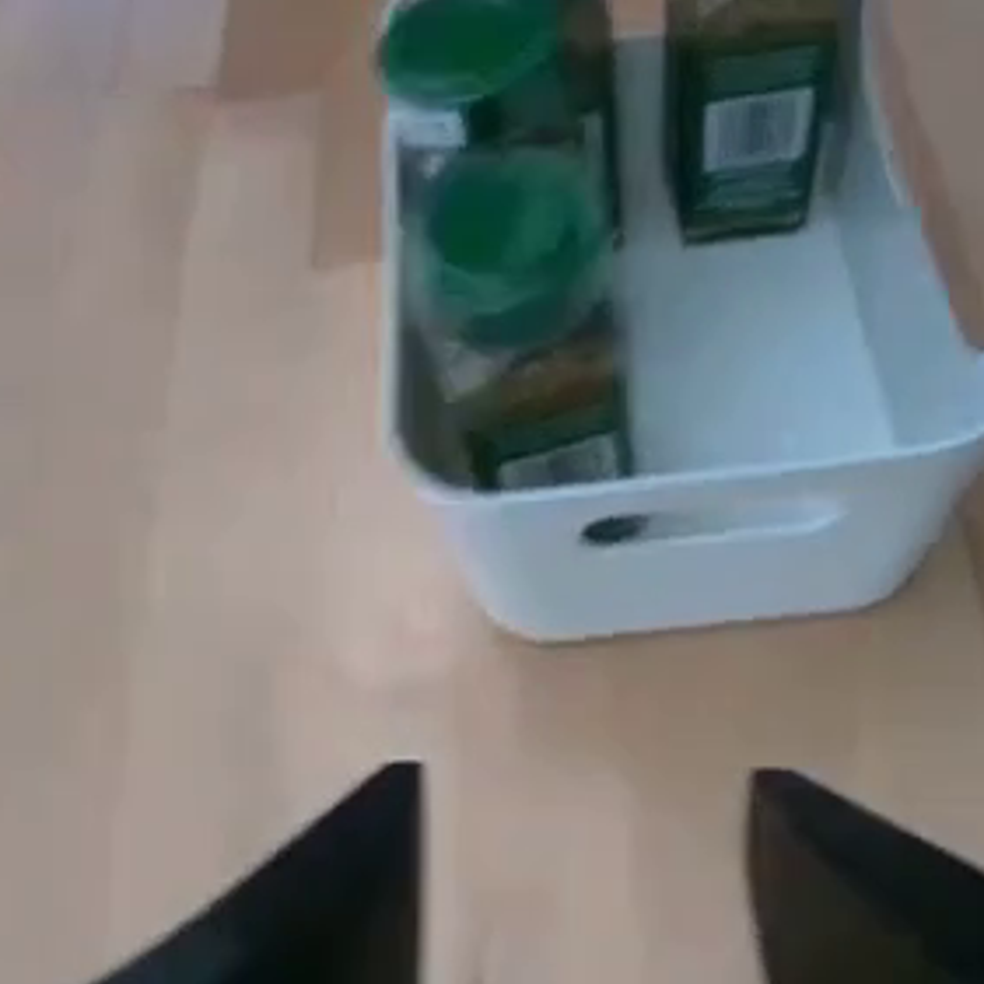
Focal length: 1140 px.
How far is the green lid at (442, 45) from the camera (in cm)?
27.2
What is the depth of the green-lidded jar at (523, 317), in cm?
24.6
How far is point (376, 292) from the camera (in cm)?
38.7
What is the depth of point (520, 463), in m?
0.259
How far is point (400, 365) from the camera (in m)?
0.253
